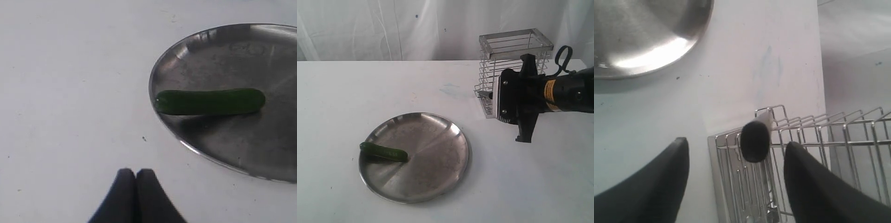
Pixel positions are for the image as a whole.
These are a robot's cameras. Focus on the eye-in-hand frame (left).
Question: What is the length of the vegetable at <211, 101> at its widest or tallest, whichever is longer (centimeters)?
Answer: 11.1 cm

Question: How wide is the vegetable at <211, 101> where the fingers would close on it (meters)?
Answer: 0.025 m

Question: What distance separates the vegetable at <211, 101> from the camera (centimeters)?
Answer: 31.7 cm

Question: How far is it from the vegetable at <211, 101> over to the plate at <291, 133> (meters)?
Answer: 0.077 m

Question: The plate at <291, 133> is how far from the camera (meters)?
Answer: 0.302 m

